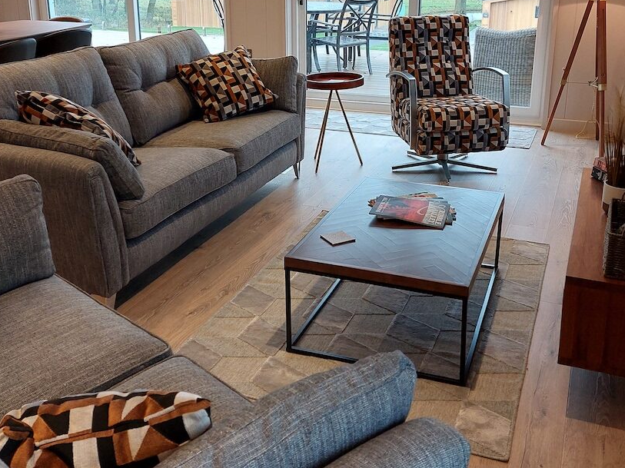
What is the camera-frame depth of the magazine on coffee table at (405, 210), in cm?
280.7
